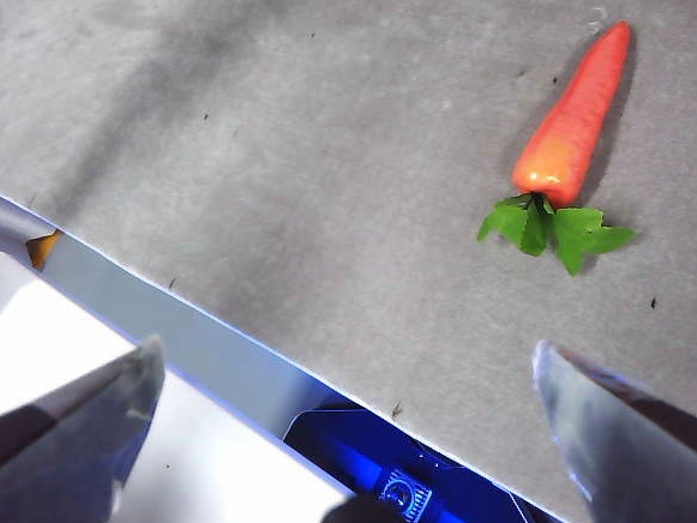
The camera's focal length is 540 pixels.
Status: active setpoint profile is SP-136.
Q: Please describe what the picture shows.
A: The picture shows an orange-red carrot with green leaves lying on a grey surface, with two gripper fingers at the lower edges and white and blue objects beyond the edge of the surface.
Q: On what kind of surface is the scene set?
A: A grey, fabric-like surface
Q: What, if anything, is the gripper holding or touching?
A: Nothing
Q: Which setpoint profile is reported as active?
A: The active setpoint profile is SP-136.
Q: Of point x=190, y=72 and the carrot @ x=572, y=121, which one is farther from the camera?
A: point x=190, y=72
